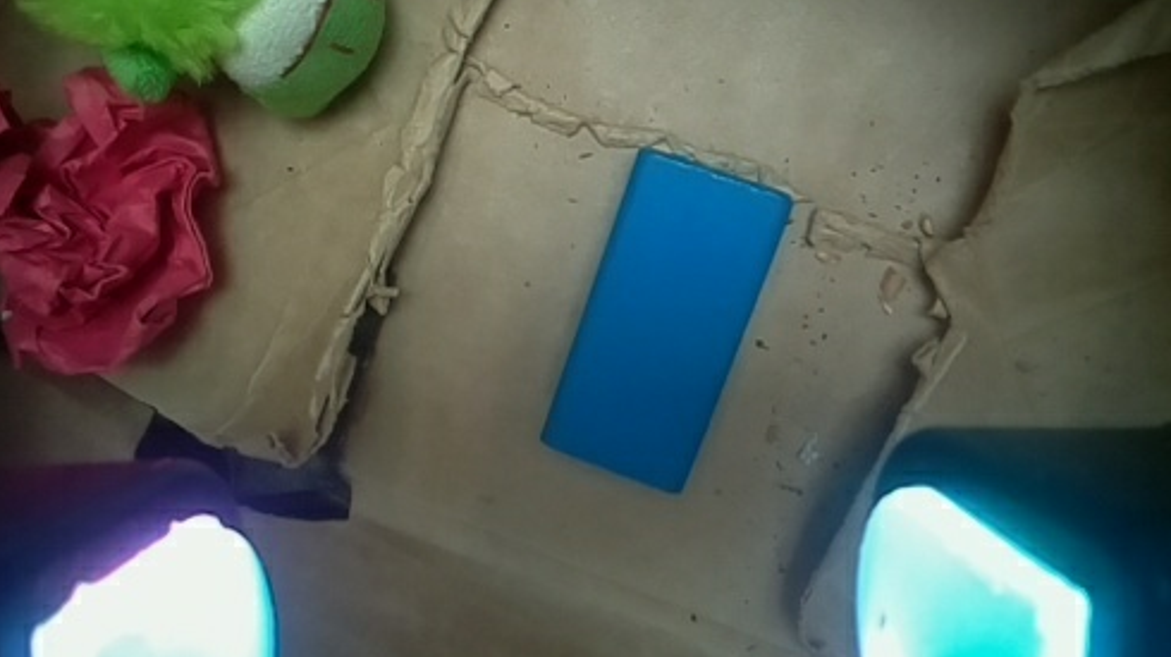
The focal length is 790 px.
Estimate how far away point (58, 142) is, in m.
0.15
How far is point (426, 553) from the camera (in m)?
0.17
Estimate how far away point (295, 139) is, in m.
0.17
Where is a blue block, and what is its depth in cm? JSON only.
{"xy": [694, 240], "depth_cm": 16.3}
